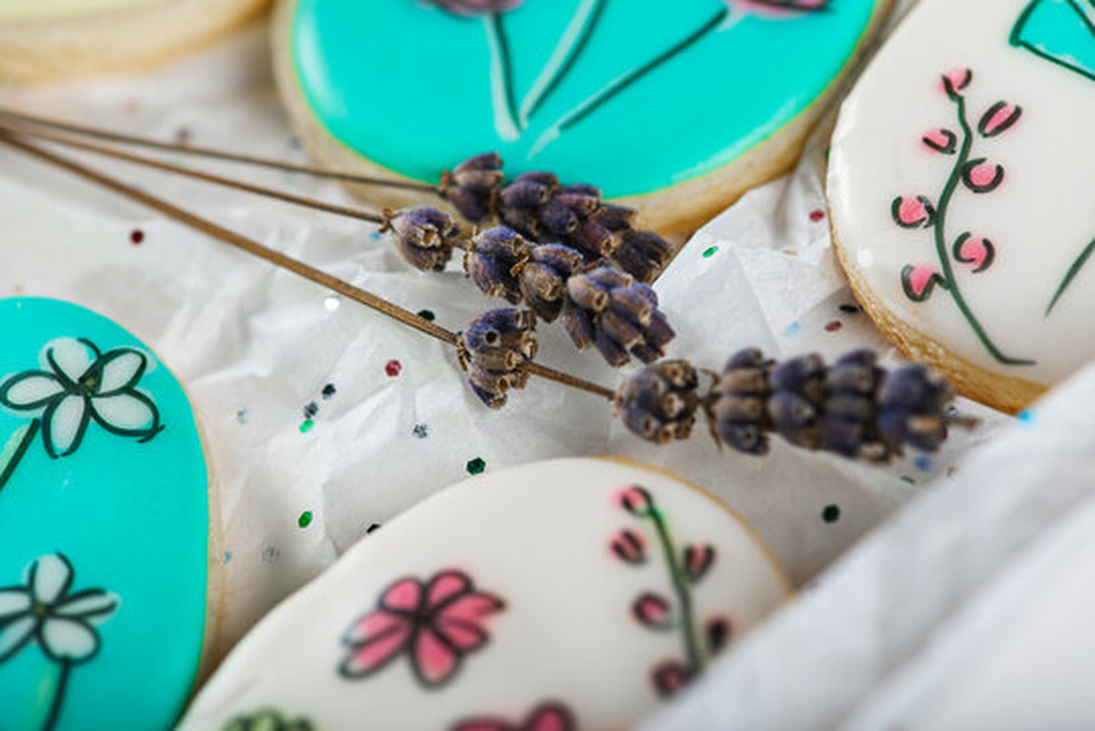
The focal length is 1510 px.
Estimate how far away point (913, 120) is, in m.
0.18
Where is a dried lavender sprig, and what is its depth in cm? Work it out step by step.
Position in the image: (801, 407)
Endpoints: (618, 399), (943, 411)
Apparent size = √((943 - 618)² + (411 - 399)²) = 325 px
Physical size ≈ 3.2 cm
Depth = focal length · physical size / apparent size = 1510 · 3.2 / 325 = 14.9 cm
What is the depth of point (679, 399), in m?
0.15
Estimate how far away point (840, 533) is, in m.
0.17
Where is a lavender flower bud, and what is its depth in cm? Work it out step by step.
Position in the image: (614, 317)
Endpoints: (567, 283), (663, 352)
Apparent size = √((663 - 567)² + (352 - 283)²) = 118 px
Physical size ≈ 1.3 cm
Depth = focal length · physical size / apparent size = 1510 · 1.3 / 118 = 16.6 cm
